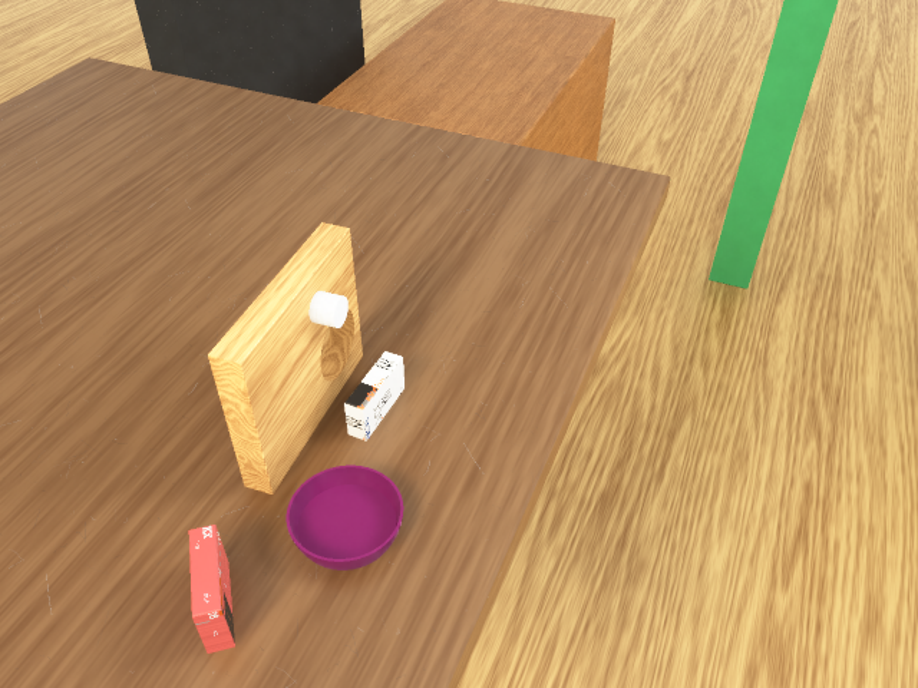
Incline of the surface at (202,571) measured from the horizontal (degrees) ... 0
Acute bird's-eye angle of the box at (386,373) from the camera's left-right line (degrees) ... 65
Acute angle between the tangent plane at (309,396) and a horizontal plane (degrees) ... 90
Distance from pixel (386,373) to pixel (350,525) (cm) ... 11.4
